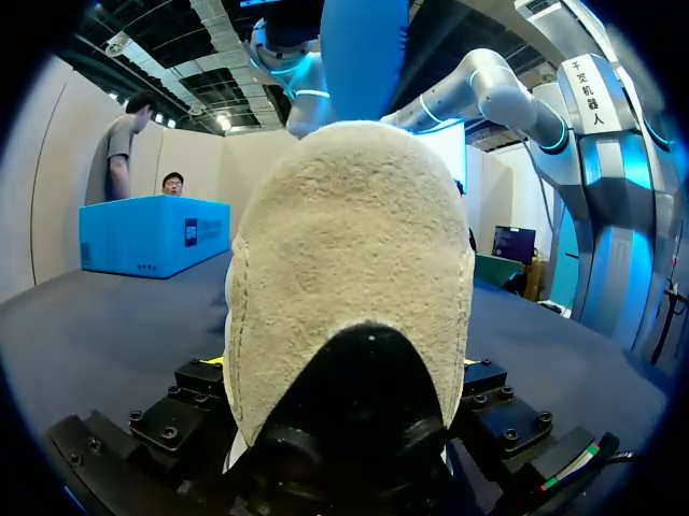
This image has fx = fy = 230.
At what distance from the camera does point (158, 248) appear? Depth: 28.6 cm.
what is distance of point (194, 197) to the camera I'd estimate 209.2 cm.
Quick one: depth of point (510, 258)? I'd say 198.9 cm.
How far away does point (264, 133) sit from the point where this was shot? I'd estimate 216.6 cm.
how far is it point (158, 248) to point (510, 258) roughly 273.3 cm
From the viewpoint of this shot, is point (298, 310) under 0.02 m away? no
